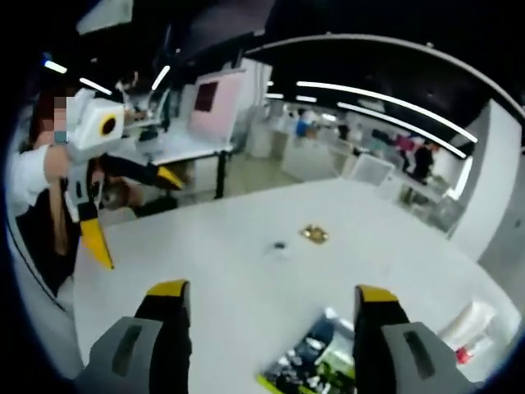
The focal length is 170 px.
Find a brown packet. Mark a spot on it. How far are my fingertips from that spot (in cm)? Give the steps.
Where the fingertips would meet: at (287, 276), depth: about 12.8 cm
Brown packet: at (314, 235), depth: about 41.2 cm
Forward = object depth - fingertip depth = 41.2 - 12.8 = 28.4 cm
Right of the fingertips: about 9.0 cm
Down from the fingertips: about 1.7 cm
Total distance = sqrt(forward^2 + right^2 + down^2) = sqrt(28.4^2 + 9.0^2 + 1.7^2) = 29.8 cm
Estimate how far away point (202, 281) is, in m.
0.244
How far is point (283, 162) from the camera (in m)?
2.869
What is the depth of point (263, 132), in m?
3.307
